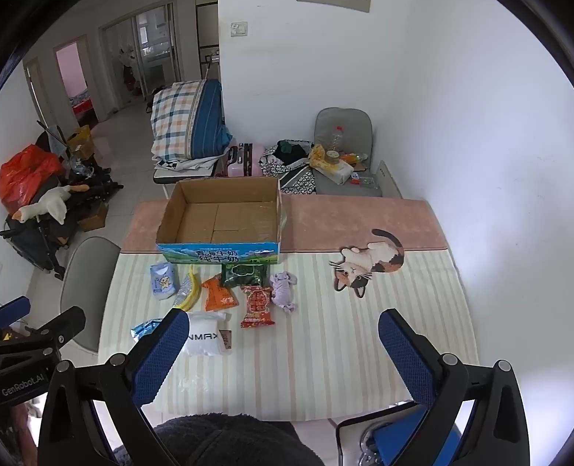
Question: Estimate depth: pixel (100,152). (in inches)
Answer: 92 in.

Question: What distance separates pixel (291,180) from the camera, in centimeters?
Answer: 136 cm.

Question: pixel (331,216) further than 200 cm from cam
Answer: No.

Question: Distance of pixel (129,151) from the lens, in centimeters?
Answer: 228 cm.

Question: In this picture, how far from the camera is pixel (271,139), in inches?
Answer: 57 in.

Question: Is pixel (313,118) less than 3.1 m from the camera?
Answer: Yes.

